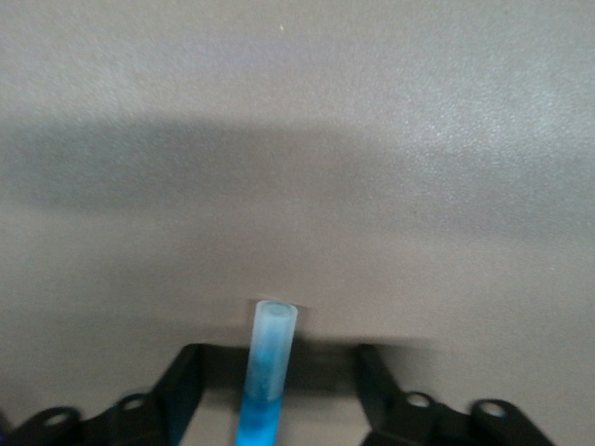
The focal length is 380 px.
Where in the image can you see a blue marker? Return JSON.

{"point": [269, 365]}

